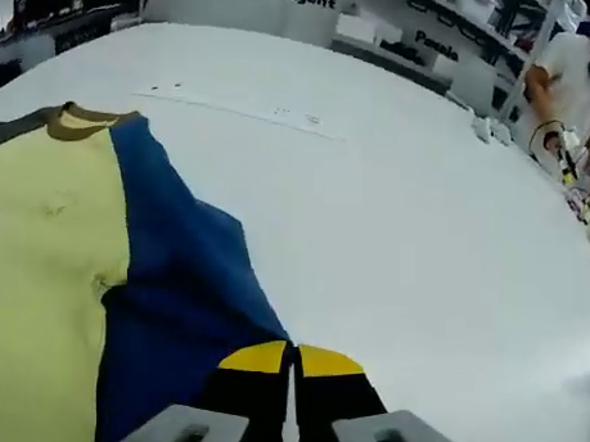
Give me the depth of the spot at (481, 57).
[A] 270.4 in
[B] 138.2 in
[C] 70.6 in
[C]
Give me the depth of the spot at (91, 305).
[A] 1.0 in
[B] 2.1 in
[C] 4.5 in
[C]
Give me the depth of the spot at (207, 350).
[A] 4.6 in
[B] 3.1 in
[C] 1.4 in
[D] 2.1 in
[A]
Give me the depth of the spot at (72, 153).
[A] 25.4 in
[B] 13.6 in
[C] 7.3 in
[C]
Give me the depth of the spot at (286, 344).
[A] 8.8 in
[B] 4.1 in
[B]
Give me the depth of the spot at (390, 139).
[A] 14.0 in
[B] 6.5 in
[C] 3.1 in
[A]
